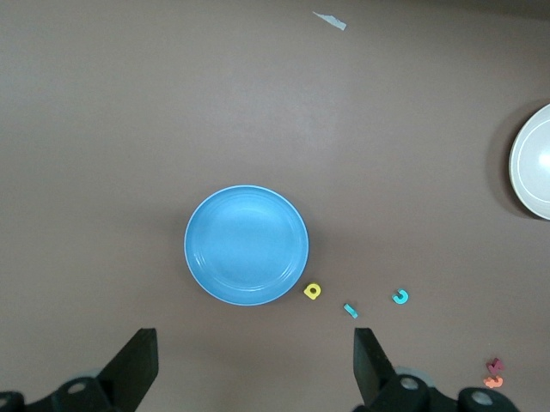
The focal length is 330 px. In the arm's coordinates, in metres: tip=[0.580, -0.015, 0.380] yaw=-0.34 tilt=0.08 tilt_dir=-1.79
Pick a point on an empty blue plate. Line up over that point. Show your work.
Empty blue plate: pixel (206, 266)
Going straight down, the gripper lands at: (268, 207)
Offset right in the image ~ -0.105 m
Offset up in the image ~ -0.095 m
Image right, in the arm's axes = (cos(yaw), sin(yaw)) = (cos(-0.34), sin(-0.34)) = (0.943, -0.333)
Image up, in the arm's axes = (-sin(yaw), cos(yaw)) = (0.333, 0.943)
Move = offset right * image right + offset up * image up = -0.105 * (0.943, -0.333) + (-0.095) * (0.333, 0.943) = (-0.131, -0.055) m
Target = tip + move = (0.580, -0.015) + (-0.131, -0.055) = (0.449, -0.070) m
Distance to move = sqrt((-0.131)**2 + (-0.055)**2) = 0.142 m
Lined up already (within 0.02 m)? 0.142 >= 0.02, so no
